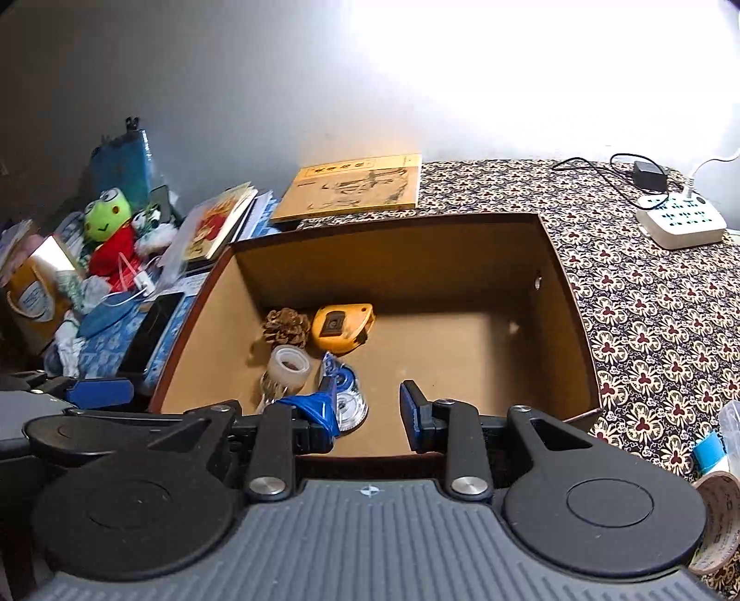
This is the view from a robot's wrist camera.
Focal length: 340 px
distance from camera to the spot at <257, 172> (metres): 0.69
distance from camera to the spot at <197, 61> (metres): 0.51
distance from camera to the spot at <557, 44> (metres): 0.40
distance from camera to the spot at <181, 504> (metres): 0.05
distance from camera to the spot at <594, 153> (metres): 0.53
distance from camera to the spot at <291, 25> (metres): 0.46
